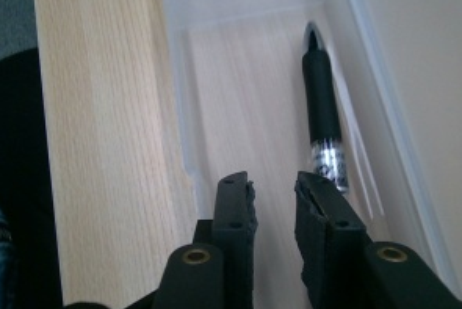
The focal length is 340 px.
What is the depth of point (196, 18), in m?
0.156
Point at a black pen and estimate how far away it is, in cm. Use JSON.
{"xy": [328, 157], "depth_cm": 11.8}
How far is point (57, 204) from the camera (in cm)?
13.4
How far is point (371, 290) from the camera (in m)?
0.066
